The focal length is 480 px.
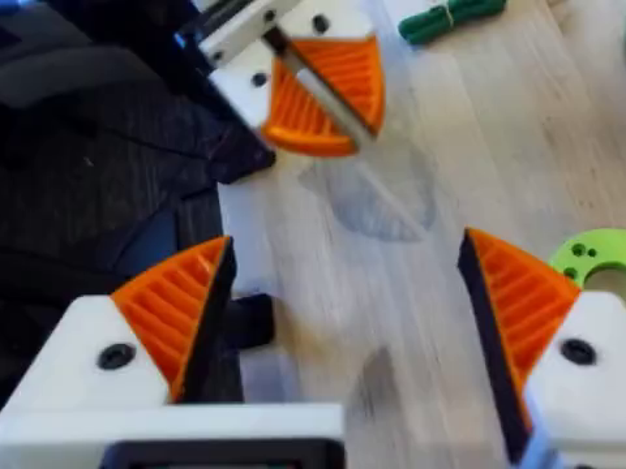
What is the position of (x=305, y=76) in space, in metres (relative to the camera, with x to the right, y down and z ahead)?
(-0.004, -0.090, 0.269)

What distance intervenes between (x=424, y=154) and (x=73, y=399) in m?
0.371

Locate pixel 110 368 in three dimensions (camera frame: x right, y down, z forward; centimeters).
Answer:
(-5.0, 3.3, 12.1)

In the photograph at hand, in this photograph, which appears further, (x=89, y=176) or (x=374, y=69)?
(x=89, y=176)

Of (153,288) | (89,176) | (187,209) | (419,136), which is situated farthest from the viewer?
(89,176)

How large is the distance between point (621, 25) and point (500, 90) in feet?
0.364

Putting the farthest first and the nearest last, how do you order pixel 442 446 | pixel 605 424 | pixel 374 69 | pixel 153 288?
1. pixel 442 446
2. pixel 374 69
3. pixel 153 288
4. pixel 605 424

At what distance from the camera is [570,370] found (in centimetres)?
10.9

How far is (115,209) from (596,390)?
5.827 feet

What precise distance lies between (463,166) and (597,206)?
0.363ft

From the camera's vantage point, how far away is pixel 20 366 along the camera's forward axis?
1521mm

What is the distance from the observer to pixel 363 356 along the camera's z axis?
40.2 centimetres

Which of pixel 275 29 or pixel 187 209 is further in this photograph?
pixel 187 209

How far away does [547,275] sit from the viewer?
14.4 cm

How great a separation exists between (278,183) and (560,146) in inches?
10.27

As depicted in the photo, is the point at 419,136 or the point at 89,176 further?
the point at 89,176

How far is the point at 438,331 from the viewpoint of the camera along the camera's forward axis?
15.08 inches

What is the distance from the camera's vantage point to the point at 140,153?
1737 millimetres

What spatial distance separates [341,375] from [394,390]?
4.7cm

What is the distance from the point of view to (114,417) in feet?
0.348

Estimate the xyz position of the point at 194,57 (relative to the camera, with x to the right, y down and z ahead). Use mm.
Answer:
(-75, -112, 306)

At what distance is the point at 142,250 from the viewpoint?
1.598 metres

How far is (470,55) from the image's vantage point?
43.9 cm
